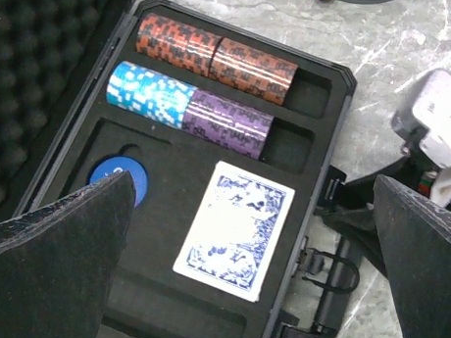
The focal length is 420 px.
Quick one: depth of the blue-backed card deck seen at column 225, row 254?
roughly 32 cm

Edge to edge, how wide is the blue-backed card deck seen at column 225, row 254?
roughly 7 cm

